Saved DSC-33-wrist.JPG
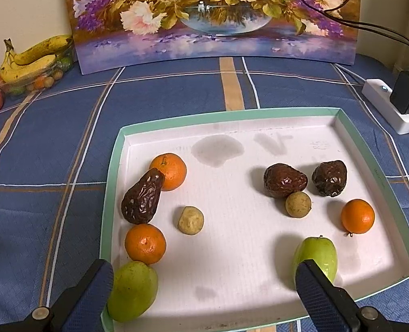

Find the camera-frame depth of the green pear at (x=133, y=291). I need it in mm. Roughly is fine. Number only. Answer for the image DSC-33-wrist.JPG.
161
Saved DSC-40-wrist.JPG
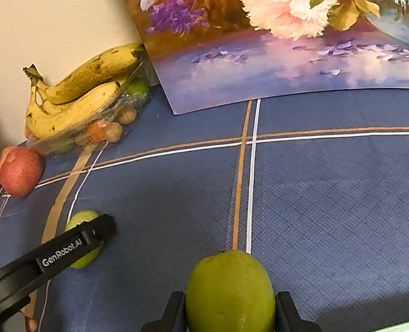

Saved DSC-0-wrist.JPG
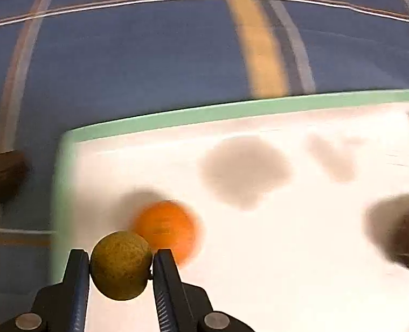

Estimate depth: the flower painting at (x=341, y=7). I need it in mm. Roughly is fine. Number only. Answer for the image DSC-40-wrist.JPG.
202
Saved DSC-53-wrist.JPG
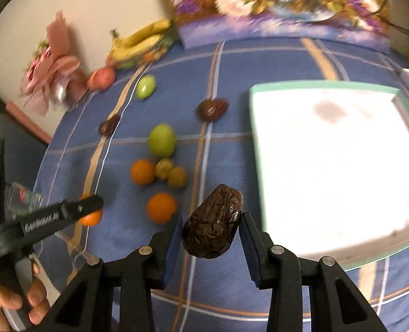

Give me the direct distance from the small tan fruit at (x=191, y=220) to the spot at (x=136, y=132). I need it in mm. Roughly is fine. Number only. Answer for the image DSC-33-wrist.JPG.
138
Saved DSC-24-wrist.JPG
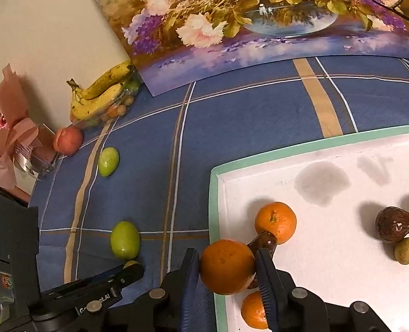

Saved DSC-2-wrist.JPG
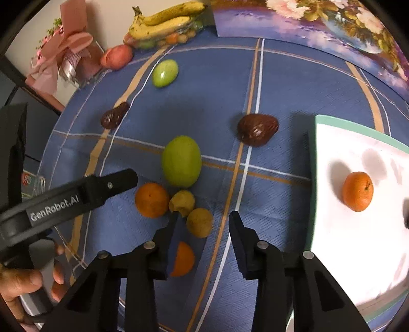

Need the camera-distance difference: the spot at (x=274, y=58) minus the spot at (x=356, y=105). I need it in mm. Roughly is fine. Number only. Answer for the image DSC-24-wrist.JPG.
113
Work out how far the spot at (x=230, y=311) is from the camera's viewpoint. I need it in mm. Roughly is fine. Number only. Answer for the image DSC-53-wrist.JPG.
133
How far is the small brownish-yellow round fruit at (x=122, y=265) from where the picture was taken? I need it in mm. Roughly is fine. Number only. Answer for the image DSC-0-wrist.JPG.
106
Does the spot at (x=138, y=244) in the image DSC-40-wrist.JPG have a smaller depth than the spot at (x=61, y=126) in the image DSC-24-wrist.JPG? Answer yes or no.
yes
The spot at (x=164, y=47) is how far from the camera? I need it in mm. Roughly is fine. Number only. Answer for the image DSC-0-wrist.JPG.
256
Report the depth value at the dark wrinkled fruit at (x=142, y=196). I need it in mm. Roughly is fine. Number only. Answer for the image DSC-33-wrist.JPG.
213
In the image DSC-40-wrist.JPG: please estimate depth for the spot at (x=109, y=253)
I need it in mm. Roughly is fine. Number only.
218
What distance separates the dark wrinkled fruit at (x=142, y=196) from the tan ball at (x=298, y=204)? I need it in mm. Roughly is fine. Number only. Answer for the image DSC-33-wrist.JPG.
139
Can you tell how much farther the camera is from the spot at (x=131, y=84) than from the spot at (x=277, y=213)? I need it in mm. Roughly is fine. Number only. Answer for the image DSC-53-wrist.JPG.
215
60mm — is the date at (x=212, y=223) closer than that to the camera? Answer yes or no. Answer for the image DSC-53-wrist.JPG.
no
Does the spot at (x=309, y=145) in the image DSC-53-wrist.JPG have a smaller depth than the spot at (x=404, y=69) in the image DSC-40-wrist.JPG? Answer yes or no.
yes
